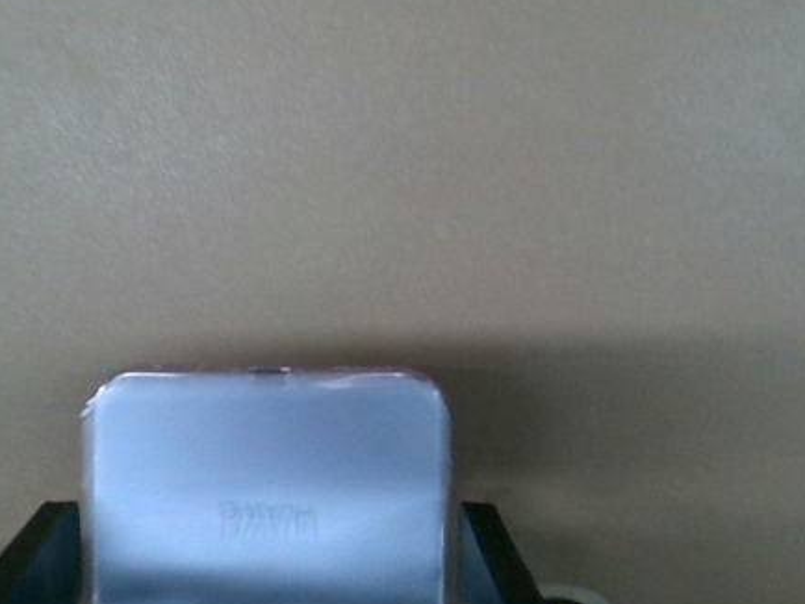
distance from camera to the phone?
0.129 m.

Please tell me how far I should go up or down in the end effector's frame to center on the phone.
0.020 m up.

